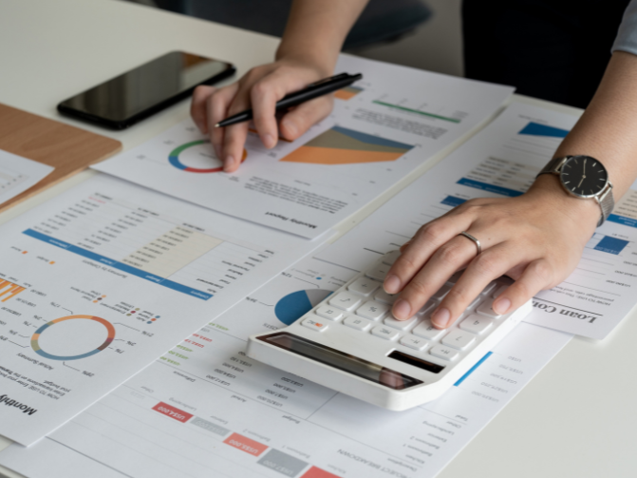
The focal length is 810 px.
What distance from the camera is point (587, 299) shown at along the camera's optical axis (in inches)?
26.1

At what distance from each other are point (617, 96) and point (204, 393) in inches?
18.7

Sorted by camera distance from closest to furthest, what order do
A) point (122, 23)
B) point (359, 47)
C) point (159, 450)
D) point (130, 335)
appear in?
point (159, 450)
point (130, 335)
point (122, 23)
point (359, 47)

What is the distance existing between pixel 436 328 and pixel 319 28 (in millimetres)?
552

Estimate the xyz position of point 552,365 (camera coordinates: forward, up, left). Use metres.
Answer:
(0.60, -0.09, -0.17)

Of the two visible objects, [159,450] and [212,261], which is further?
[212,261]

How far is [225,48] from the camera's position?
1.14m

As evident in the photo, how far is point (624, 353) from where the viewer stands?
605 mm

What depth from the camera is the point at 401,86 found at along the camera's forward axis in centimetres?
103

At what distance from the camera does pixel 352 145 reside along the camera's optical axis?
2.97 ft

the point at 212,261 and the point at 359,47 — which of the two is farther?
the point at 359,47

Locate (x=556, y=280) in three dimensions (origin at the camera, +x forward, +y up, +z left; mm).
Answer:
(666, -34, -196)

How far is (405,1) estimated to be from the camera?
6.72ft

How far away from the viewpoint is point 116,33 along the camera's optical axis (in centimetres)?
117

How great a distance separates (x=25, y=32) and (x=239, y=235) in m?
0.62

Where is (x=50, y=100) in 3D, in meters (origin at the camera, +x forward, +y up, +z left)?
(1.01, 0.17, 0.33)

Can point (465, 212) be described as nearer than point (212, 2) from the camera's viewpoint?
Yes

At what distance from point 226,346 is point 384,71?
0.57m

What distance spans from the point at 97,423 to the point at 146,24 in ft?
2.58

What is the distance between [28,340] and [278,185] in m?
0.31

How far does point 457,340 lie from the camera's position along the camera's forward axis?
59 cm

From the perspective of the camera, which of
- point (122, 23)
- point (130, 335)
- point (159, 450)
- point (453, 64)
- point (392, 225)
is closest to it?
point (159, 450)

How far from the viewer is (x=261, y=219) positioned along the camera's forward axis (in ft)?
2.56
